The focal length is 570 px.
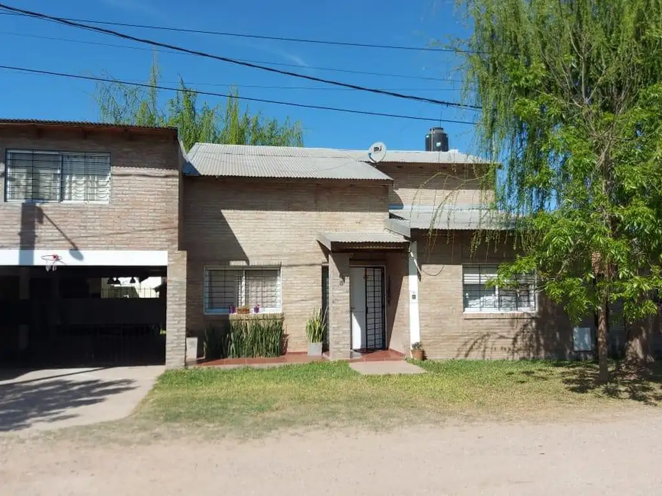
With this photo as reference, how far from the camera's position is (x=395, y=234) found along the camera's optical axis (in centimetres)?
1369

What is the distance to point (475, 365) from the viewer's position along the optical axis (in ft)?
39.9

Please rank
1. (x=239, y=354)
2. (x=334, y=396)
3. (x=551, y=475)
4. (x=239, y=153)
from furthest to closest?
1. (x=239, y=153)
2. (x=239, y=354)
3. (x=334, y=396)
4. (x=551, y=475)

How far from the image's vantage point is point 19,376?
11.2 metres

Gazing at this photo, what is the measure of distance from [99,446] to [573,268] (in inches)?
287

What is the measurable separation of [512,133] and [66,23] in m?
8.31

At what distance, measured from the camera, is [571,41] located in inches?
366

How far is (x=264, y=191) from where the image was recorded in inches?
551

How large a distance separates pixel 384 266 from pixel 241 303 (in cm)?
384

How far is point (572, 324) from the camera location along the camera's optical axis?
13508 millimetres

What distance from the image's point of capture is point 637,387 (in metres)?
9.77

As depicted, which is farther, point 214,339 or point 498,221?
point 214,339

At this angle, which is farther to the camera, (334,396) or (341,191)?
(341,191)

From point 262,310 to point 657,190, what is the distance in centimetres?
901

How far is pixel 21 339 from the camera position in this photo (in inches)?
633

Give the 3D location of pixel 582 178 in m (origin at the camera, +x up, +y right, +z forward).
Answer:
(1.00, 3.63, 8.15)

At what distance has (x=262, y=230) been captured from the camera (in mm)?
13891

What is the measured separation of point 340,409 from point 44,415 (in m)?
4.19

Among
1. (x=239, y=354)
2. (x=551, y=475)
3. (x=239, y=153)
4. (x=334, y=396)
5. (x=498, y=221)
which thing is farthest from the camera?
(x=239, y=153)

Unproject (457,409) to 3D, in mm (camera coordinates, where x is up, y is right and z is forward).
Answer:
(-2344, 1830, 8188)

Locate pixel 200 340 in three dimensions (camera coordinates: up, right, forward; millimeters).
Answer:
(-2180, -3061, 13289)

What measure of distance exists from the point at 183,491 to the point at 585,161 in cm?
652

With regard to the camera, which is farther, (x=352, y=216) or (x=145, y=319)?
(x=145, y=319)
